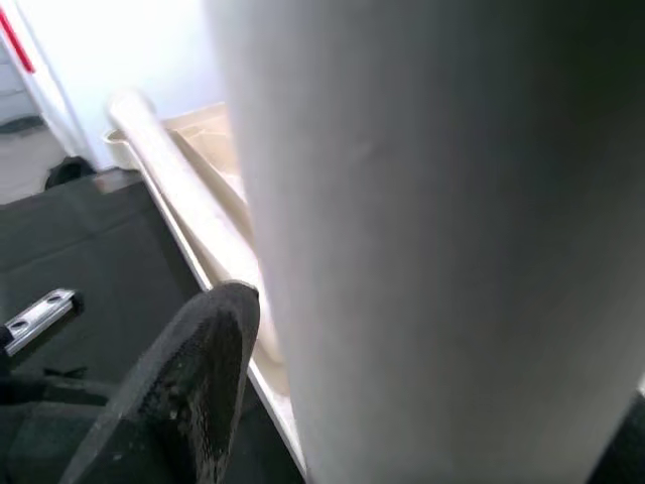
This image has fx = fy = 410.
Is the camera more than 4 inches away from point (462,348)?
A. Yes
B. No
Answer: B.
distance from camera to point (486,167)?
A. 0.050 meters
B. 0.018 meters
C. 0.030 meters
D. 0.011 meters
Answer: A.
